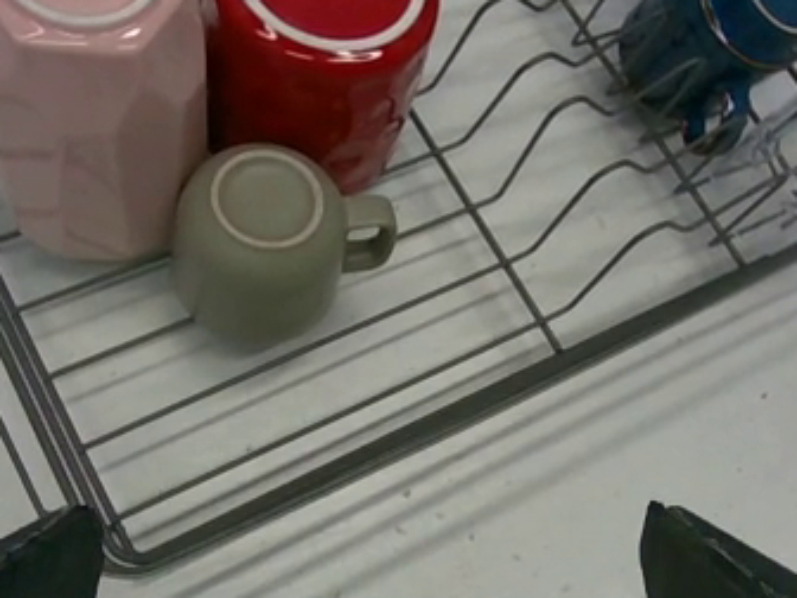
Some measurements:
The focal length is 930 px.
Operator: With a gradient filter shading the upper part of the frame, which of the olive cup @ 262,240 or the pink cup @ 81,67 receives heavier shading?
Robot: the pink cup
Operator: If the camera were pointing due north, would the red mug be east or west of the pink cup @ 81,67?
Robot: east
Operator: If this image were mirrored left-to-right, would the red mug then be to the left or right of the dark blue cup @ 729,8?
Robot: right
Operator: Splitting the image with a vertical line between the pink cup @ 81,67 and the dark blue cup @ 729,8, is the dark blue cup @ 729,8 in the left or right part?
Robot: right
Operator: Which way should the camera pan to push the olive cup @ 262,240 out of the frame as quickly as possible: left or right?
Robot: right
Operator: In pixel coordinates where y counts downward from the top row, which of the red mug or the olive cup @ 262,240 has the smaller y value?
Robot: the red mug
